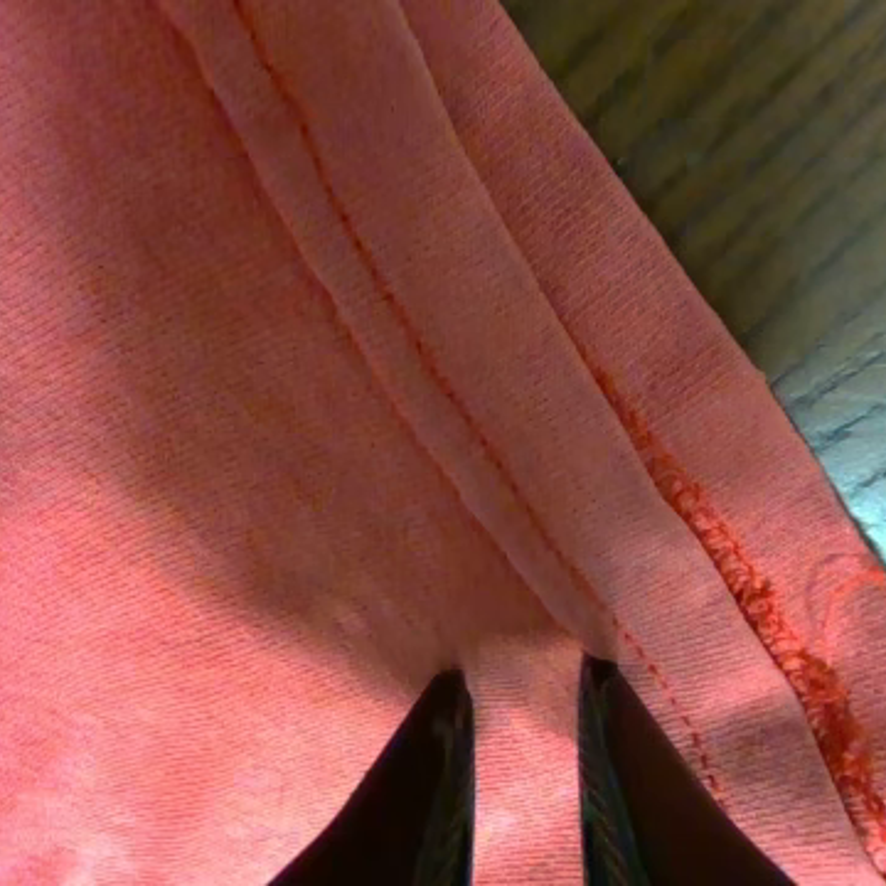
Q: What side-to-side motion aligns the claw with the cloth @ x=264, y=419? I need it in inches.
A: Left by 1.1 in
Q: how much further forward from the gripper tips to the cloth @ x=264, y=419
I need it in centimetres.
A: 0.6 cm
